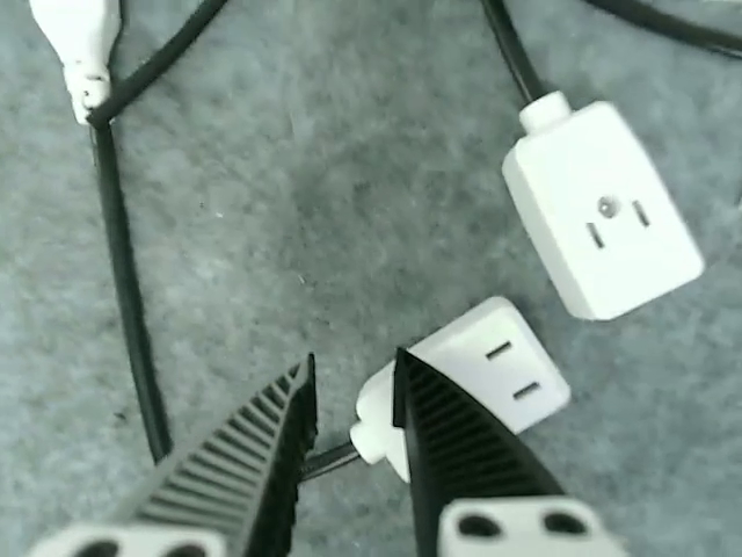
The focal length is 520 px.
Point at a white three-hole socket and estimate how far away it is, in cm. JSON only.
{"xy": [603, 222], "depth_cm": 12.7}
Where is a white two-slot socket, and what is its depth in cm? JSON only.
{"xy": [493, 371], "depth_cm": 12.9}
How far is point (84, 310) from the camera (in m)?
0.149
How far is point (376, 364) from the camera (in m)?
0.152
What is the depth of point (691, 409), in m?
0.153
